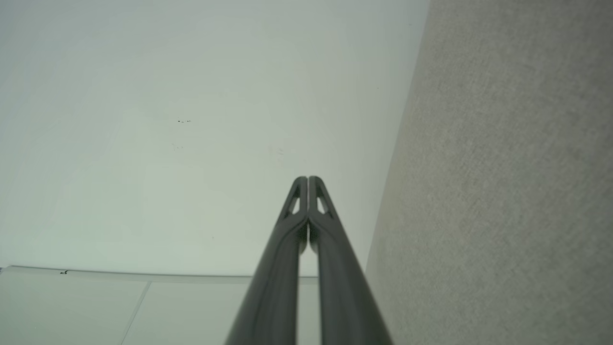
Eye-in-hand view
### The surface at [315, 28] is less than 37 inches from camera, true? Answer yes or no.
Yes

### Looking at this photo, what's the depth of the surface at [472, 161]? Roughly is fine. Tell me briefly.
Approximately 8 inches.

### Find the distance between the surface at [506, 99] and the camera. Roughly is fine. Tell me briefly.
Roughly 7 inches from the viewpoint.

### Tell me how far it is between the surface at [87, 148] and the surface at [472, 161]. Roughly is fine. Tell me briefly.
About 37 inches, straight-line.

### Can you tell how far the surface at [80, 67] is from the camera? Roughly is fine. Tell me briefly.
Approximately 21 inches.

### Along the viewing direction, how far away is the surface at [552, 212]? Roughly is fine. Tell me briefly.
Maybe 5 inches.

### Of the two, the surface at [468, 249] and the surface at [87, 148], which is closest to the camera? Tell me briefly.
That would be the surface at [468, 249].

### How much distance lies between the surface at [315, 28] and the surface at [80, 67], point to point? Roughly is fine. Tell me briefly.
Around 23 inches, point to point.

